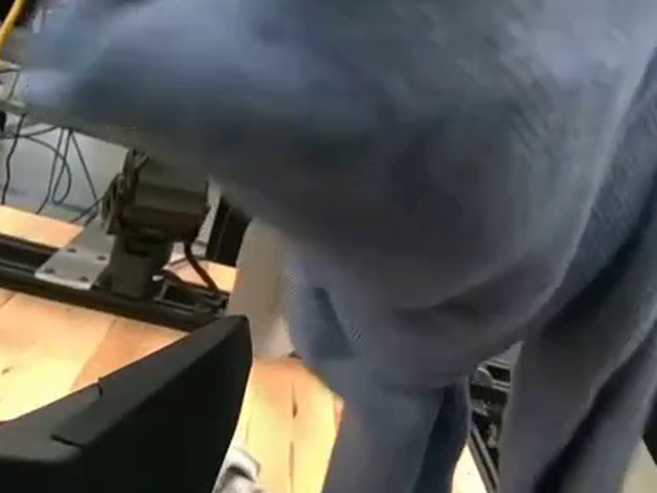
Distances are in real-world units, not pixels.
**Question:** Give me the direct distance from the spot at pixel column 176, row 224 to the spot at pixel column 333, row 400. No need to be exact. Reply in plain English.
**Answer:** Close to 229 mm.

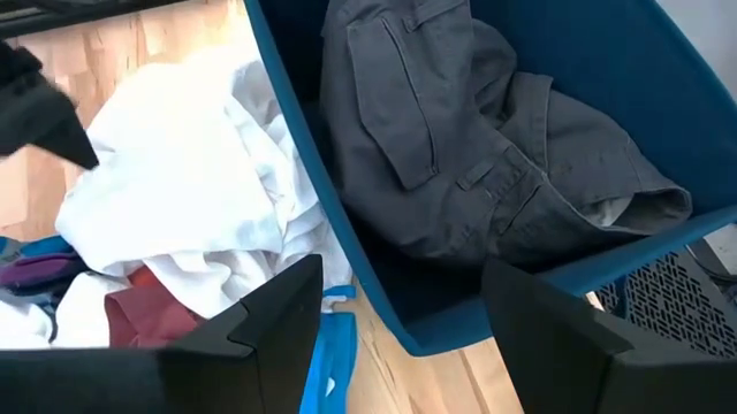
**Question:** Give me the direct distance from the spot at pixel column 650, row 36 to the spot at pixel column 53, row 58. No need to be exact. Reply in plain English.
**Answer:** Close to 741 mm.

